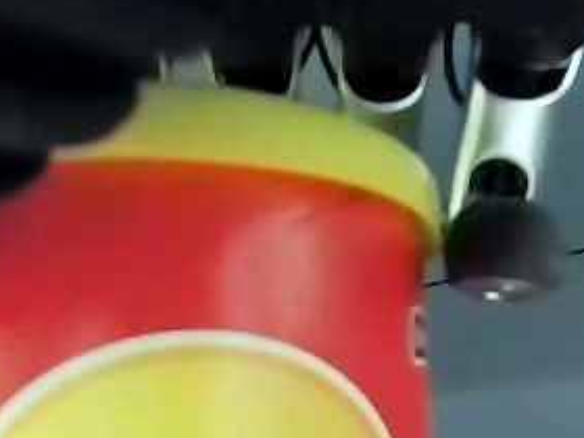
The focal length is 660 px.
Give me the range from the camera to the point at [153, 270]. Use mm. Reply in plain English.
The estimated depth of the point at [153, 270] from the camera is 62 mm.
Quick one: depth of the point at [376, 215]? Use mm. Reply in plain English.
The distance from the camera to the point at [376, 215] is 72 mm.
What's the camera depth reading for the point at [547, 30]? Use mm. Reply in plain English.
The distance from the camera to the point at [547, 30] comes out to 79 mm.
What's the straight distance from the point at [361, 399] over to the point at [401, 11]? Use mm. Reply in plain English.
Straight-line distance, the point at [361, 399] to the point at [401, 11]: 40 mm.
